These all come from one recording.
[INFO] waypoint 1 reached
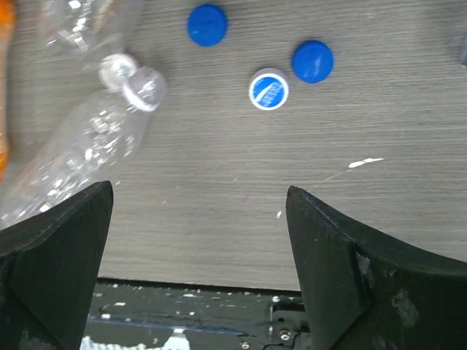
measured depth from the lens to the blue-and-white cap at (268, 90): 11 inches
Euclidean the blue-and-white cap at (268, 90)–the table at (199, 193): 5 inches
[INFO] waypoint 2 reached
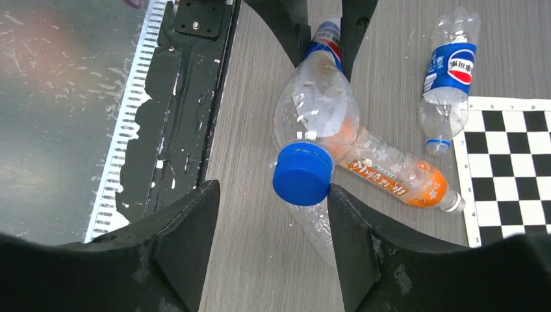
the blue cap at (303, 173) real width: 1 inch
